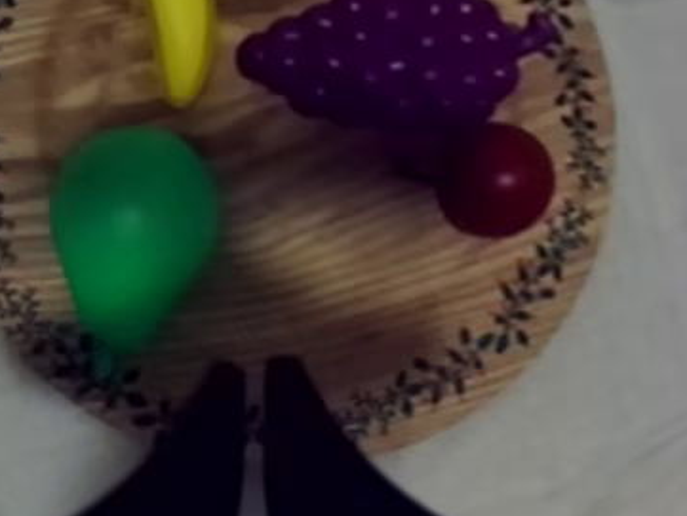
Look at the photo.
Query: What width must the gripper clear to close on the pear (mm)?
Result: 59 mm.
